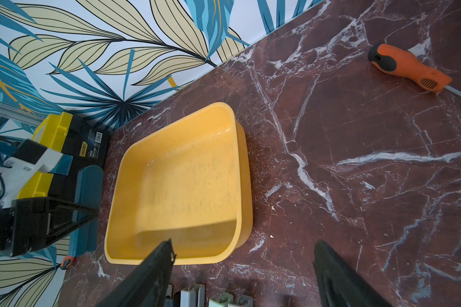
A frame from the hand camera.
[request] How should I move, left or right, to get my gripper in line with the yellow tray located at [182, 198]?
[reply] Left
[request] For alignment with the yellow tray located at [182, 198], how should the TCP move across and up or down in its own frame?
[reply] 0.136 meters left / 0.180 meters down
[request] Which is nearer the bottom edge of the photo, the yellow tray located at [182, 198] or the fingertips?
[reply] The fingertips
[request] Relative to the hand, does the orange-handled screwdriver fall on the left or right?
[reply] Right
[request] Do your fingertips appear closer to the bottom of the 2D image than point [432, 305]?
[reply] No
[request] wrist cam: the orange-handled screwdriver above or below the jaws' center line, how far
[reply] 0.083 meters up
